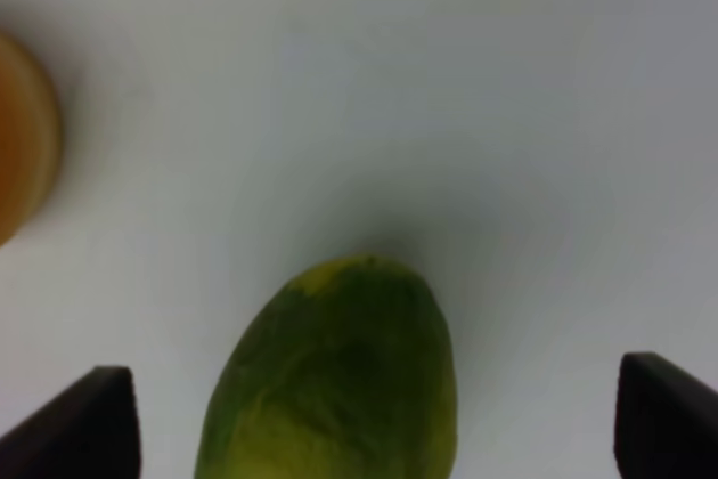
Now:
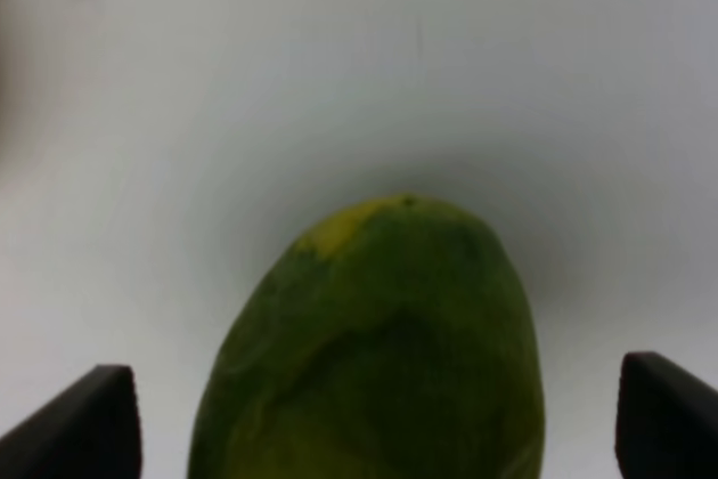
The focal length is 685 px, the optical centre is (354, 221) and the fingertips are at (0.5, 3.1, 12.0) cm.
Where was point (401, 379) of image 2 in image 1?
[350, 384]
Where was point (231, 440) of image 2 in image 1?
[237, 421]
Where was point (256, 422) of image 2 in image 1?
[257, 408]
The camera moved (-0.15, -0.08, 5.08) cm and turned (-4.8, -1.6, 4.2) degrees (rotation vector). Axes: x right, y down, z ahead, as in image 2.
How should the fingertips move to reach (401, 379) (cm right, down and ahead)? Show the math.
In image 1: (350, 384)
Lens distortion: small
Corrected for the turn = (350, 384) rotated by (4.8, 1.6, -4.2) degrees = (379, 324)
Parallax in y = 324 - 379 = -55 px
Pixels from centre = 324 - 221 = 103 px
Depth = (focal length · move down - pixels from centre · move ahead) / parallax = (685 · (-0.08) - 103 · 5.08) / (-55) = (-54.8 - 523.24) / (-55) = -578.04 / (-55) = 10.5 cm
Right of the camera = (x - centre x) · depth / focal length = (401 - 354) · 10.5 / 685 = 0.7 cm
Down from the camera = (y - centre y) · depth / focal length = (379 - 221) · 10.5 / 685 = 2.4 cm
From the fingertips = (right, down, depth) - fingertips = (0.7, 2.4, 10.5) - (0.5, 3.1, 12.0) = (0.2, -0.7, -1.5) cm
If I closed now, would that point be between the fingertips? maybe
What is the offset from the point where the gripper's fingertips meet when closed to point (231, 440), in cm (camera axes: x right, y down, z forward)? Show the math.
In image 1: (237, 421)
Lens distortion: small
Corrected for the turn = (237, 421) rotated by (4.8, 1.6, -4.2) degrees = (271, 367)
Parallax in y = 367 - 440 = -73 px
Pixels from centre = 367 - 221 = 146 px
Depth = (focal length · move down - pixels from centre · move ahead) / parallax = (685 · (-0.08) - 146 · 5.08) / (-73) = (-54.8 - 741.68) / (-73) = -796.48 / (-73) = 10.9 cm
Right of the camera = (x - centre x) · depth / focal length = (231 - 354) · 10.9 / 685 = -2.0 cm
Down from the camera = (y - centre y) · depth / focal length = (440 - 221) · 10.9 / 685 = 3.5 cm
From the fingertips = (right, down, depth) - fingertips = (-2.0, 3.5, 10.9) - (0.5, 3.1, 12.0) = (-2.5, 0.4, -1.1) cm
If I closed now, would that point be between the fingertips? maybe
